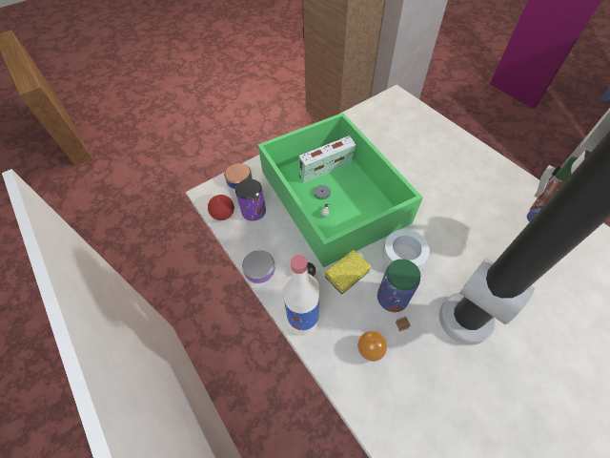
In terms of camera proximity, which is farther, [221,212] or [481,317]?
[221,212]

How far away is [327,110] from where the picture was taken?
2.280 metres

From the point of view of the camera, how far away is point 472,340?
80.2 cm

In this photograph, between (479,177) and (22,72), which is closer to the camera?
(479,177)

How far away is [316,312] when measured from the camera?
77.3 centimetres

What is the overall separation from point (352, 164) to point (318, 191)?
6.57 inches

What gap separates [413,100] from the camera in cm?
134.2

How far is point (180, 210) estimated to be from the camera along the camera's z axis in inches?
80.65

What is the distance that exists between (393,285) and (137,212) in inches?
68.62

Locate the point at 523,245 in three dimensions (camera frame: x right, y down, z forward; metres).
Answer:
(0.356, 0.027, 0.571)

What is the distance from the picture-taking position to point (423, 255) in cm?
91.2

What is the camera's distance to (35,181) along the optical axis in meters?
2.200

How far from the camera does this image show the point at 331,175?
113.5 centimetres

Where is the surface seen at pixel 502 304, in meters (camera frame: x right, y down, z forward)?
(0.376, 0.144, 0.668)

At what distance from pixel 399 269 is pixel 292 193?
348 millimetres

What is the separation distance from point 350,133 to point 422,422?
81.1cm

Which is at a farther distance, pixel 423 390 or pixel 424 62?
pixel 424 62
